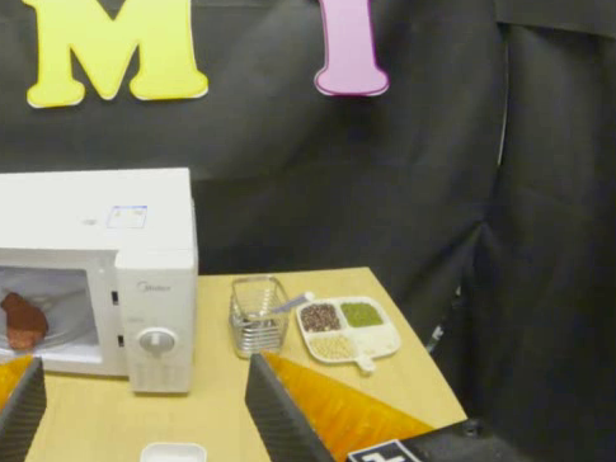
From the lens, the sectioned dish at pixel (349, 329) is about 26 in away.
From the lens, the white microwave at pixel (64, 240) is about 15 in away.
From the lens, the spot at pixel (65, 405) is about 17 in away.
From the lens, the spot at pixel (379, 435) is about 4 in away.
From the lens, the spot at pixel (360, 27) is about 30 in away.
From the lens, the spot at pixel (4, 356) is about 17 in away.
